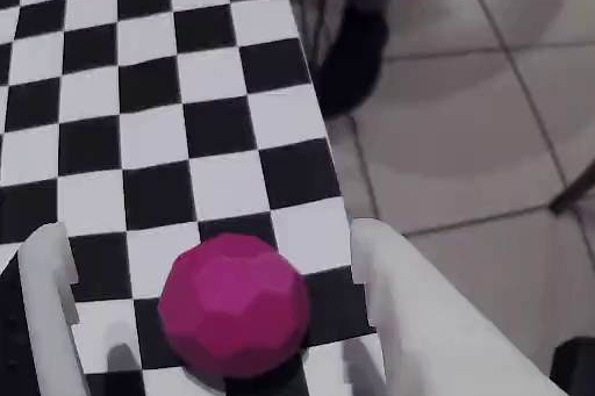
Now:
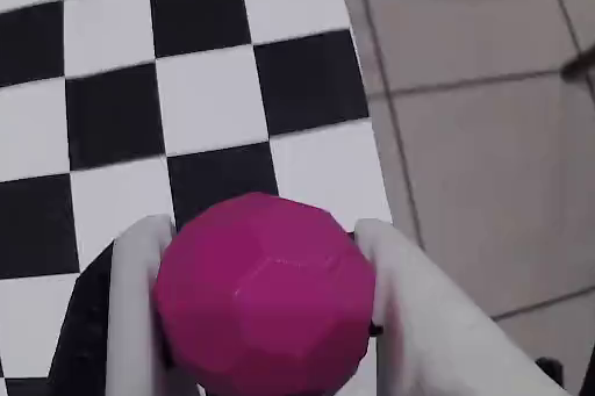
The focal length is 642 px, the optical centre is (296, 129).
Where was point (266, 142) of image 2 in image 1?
[267, 212]
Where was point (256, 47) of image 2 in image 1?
[260, 151]
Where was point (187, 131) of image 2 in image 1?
[212, 206]
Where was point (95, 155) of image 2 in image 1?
[145, 220]
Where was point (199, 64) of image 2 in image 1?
[220, 162]
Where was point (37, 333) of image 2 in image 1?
[96, 342]
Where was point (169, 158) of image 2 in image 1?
[199, 223]
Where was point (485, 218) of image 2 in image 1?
hidden
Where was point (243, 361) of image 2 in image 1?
[250, 323]
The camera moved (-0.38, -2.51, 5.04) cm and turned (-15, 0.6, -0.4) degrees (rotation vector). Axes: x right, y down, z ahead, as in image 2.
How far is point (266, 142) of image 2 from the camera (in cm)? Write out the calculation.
Match in image 1: (267, 212)
Lens distortion: small
With the camera's turn undone = (267, 212) rotated by (15, -0.6, 0.4) degrees = (260, 43)
Shift in y = 43 - 142 = -99 px
Pixels from centre = 43 - 129 = -86 px
Depth = (focal length · move down - pixels from centre · move ahead) / shift = (642 · (-2.51) - (-86) · 5.04) / (-99) = (-1611.42 - (-433.44)) / (-99) = -1177.98 / (-99) = 11.9 cm
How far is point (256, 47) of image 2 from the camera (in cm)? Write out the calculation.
Match in image 1: (260, 151)
Lens distortion: small
With the camera's turn undone = (260, 151) rotated by (15, -0.6, 0.4) degrees = (253, -20)
Shift in y = -20 - 47 = -67 px
Pixels from centre = -20 - 129 = -149 px
Depth = (focal length · move down - pixels from centre · move ahead) / shift = (642 · (-2.51) - (-149) · 5.04) / (-67) = (-1611.42 - (-750.96)) / (-67) = -860.46 / (-67) = 12.8 cm
